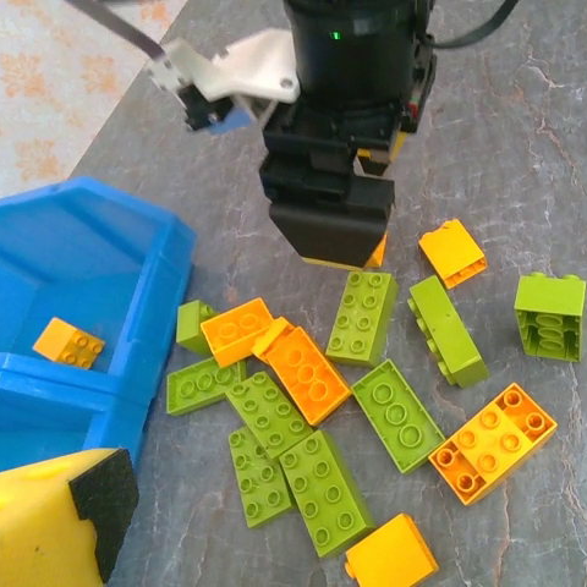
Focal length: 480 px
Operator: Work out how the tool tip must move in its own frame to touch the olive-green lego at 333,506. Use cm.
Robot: Go 1.9 centimeters left, 15.4 centimeters down and 12.2 centimeters forward.
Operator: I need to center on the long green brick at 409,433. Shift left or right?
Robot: I'm going with right.
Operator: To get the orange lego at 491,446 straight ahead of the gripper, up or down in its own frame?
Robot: To aim directly at the orange lego at 491,446, the end effector must shift, in its own frame, down.
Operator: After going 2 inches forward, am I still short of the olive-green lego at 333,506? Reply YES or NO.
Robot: YES
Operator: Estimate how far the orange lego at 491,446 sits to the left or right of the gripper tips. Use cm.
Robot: It comes to 6.6 centimeters right.
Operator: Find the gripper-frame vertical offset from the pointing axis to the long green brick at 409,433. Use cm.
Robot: It's 12.6 centimeters down.
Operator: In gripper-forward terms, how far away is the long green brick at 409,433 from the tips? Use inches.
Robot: Estimated 6.0 inches.
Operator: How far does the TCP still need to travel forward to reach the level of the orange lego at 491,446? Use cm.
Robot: I'd say 12.6 centimeters.
